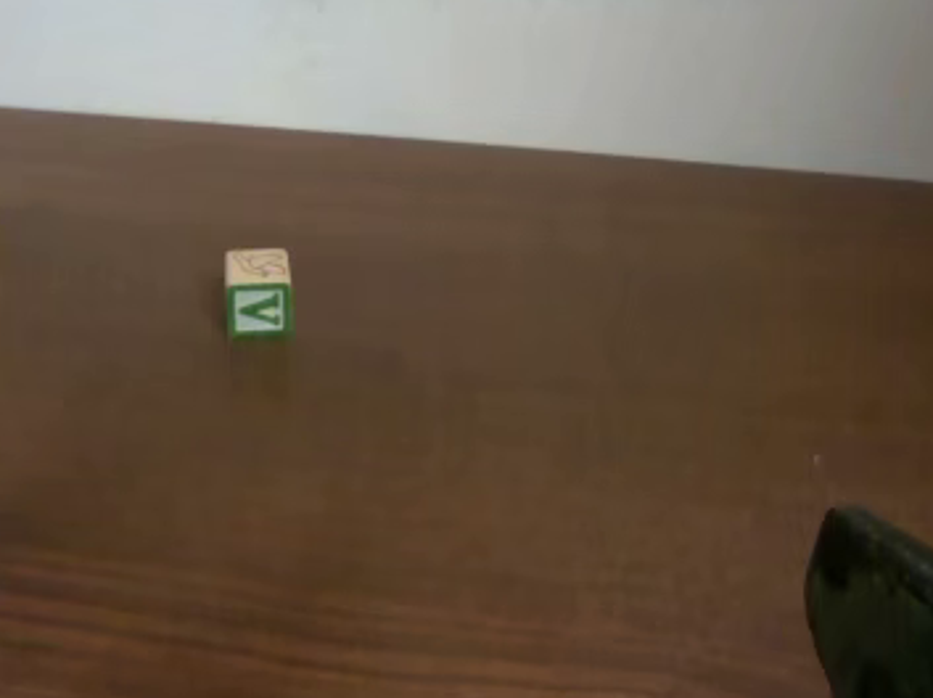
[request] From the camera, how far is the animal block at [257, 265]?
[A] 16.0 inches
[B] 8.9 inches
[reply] A
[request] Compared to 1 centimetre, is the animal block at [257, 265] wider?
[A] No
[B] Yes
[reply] B
